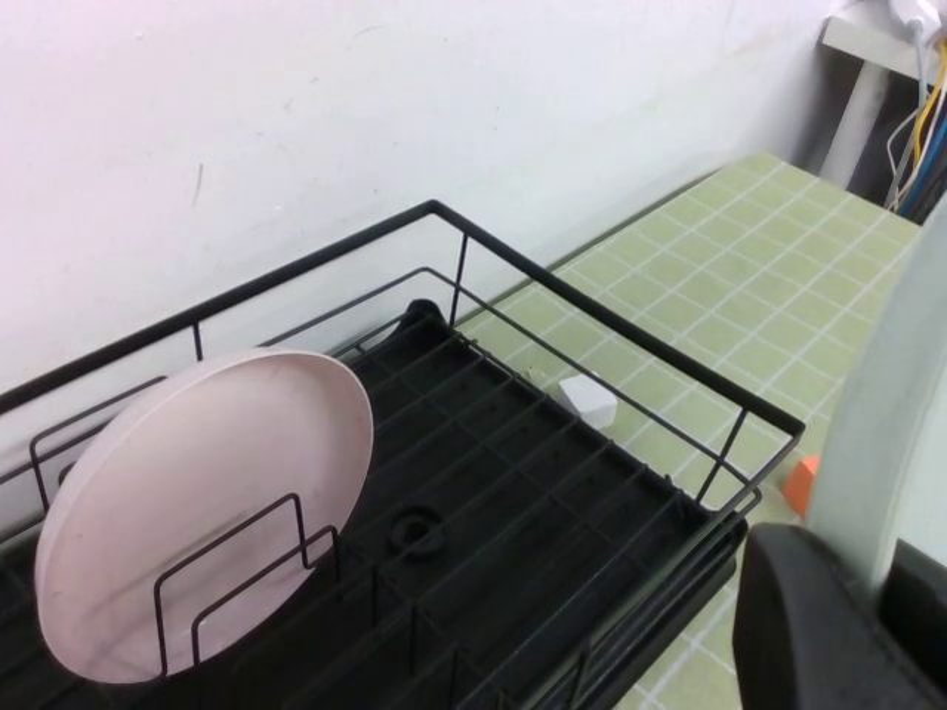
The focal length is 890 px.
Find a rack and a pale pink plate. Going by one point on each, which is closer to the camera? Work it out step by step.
Rack: at (592, 488), depth ≈ 63.6 cm
Pale pink plate: at (194, 503), depth ≈ 44.8 cm
Compare the depths: 44.8 < 63.6
Answer: pale pink plate
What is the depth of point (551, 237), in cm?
83.1
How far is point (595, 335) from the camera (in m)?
0.800
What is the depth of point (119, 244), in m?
0.509
